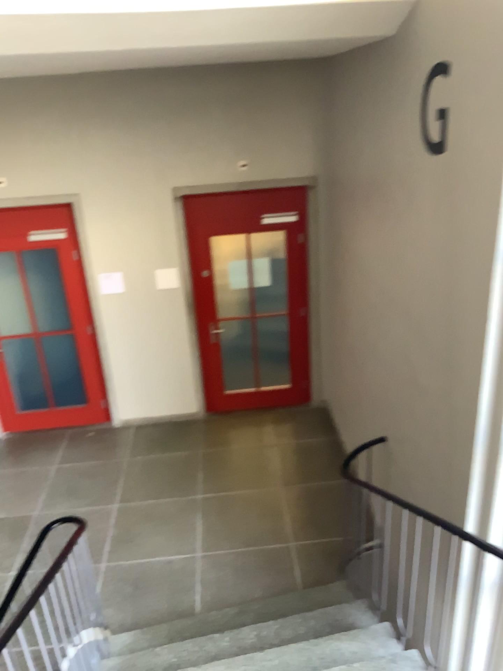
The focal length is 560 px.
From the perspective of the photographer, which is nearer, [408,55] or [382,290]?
[408,55]

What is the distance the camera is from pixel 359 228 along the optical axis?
13.9ft

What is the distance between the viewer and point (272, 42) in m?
3.11

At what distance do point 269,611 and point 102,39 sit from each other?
11.1 feet

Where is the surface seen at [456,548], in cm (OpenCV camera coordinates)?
(94, 99, 260)

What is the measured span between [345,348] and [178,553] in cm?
217

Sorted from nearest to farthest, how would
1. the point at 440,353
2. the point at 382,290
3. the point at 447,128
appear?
the point at 447,128
the point at 440,353
the point at 382,290

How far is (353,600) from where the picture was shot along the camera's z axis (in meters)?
3.71

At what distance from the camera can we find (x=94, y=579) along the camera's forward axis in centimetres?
409

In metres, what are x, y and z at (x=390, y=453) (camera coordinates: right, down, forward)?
(0.96, 0.83, 3.92)

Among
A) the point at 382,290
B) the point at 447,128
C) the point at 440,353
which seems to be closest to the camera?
the point at 447,128

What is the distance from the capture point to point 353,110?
4023 millimetres

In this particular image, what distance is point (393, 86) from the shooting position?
3.19 meters

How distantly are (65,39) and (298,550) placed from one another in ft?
11.9

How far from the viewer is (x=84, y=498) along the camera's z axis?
4945 mm

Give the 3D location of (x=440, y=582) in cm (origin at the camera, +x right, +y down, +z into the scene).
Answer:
(95, 125, 285)

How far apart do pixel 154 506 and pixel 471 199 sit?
3.67 m

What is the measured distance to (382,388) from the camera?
3982 mm

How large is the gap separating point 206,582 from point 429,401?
214 cm

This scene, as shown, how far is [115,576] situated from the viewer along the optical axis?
162 inches

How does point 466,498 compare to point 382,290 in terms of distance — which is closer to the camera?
point 466,498

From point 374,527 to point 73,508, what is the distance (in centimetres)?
263

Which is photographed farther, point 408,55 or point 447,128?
point 408,55
